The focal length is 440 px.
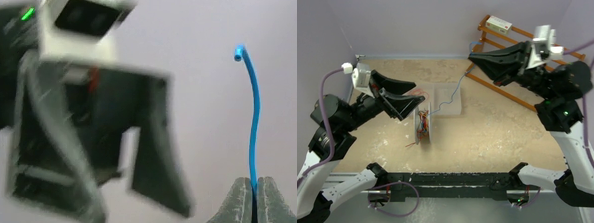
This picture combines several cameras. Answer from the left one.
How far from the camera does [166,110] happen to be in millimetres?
370

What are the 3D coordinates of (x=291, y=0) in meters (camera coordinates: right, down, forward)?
(0.259, -0.205, 0.772)

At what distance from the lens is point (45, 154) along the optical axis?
31.7 centimetres

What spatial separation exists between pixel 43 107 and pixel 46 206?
65 mm

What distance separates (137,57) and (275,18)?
26.0 centimetres

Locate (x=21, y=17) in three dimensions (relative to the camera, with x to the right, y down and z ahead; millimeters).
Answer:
(-98, -75, 391)

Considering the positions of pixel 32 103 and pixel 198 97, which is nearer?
pixel 32 103

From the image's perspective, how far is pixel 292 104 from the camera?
865 mm

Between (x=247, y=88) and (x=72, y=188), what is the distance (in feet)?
1.972

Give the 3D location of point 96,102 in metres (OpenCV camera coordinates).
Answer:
(-0.038, -0.006, 0.355)

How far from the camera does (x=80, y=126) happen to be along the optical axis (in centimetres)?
35.6

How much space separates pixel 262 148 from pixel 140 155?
1.947 ft

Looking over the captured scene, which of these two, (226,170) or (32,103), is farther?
(226,170)

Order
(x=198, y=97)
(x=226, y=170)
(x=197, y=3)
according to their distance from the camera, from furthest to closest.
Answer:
(x=226, y=170) → (x=198, y=97) → (x=197, y=3)

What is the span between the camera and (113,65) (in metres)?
0.360

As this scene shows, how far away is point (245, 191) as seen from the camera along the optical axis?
0.122 m

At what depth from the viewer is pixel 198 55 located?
801 millimetres

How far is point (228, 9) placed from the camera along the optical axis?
2.528 feet

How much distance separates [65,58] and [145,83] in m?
0.067

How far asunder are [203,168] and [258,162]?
4.80 inches

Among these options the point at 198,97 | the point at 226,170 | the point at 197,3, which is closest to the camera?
the point at 197,3

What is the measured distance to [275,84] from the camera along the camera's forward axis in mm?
841

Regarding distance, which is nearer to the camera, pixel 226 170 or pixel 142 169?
pixel 142 169
